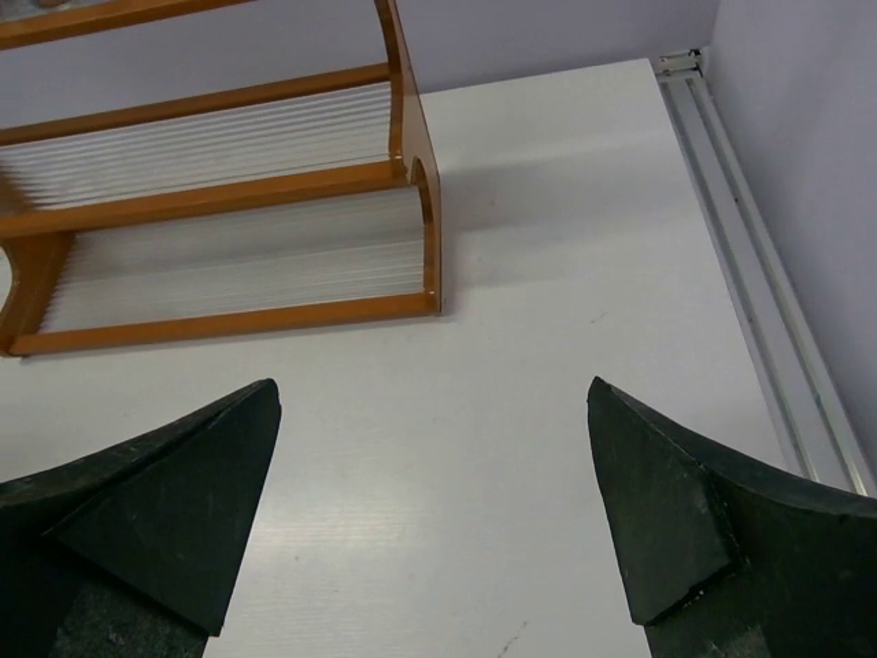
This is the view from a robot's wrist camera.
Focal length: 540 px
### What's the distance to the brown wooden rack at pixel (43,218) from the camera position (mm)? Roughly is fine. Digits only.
467

